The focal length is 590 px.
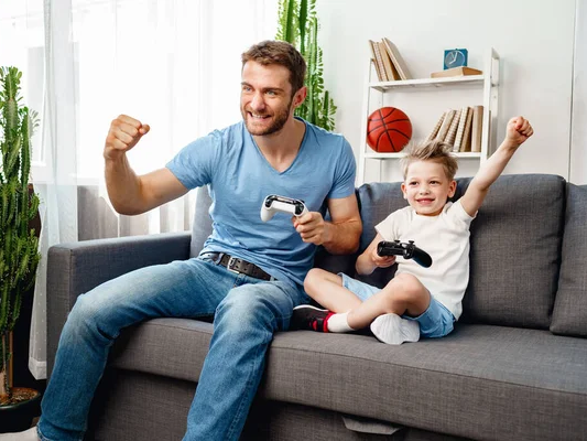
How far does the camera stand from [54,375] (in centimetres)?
147

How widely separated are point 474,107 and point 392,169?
0.70 m

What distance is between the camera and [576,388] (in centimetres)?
111

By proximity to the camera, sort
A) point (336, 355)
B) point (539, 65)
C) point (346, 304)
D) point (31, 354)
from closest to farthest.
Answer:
point (336, 355), point (346, 304), point (31, 354), point (539, 65)

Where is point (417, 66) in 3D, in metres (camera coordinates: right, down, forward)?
(0.80, -0.99, 3.79)

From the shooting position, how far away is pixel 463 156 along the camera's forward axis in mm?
3291

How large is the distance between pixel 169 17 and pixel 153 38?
164 millimetres

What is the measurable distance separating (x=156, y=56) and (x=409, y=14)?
1.94m

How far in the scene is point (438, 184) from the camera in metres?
1.74

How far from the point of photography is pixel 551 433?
3.63 ft

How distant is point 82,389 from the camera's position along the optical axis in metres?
1.47

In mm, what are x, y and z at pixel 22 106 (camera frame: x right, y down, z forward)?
(-899, -378, 1935)

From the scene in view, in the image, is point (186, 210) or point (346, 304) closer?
point (346, 304)

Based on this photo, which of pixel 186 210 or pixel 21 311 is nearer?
pixel 21 311

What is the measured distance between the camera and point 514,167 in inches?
140

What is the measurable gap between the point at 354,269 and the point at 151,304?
0.70 meters

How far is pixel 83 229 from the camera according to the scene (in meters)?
2.30

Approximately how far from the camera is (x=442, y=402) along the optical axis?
47.3 inches

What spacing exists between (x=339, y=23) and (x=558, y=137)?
1606 mm

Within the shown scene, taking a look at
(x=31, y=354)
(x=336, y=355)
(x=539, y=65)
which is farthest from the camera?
(x=539, y=65)

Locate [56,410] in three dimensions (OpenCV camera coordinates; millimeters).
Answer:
(-590, 473, 1454)

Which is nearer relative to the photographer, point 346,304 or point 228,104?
point 346,304

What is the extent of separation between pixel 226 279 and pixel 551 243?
94 cm
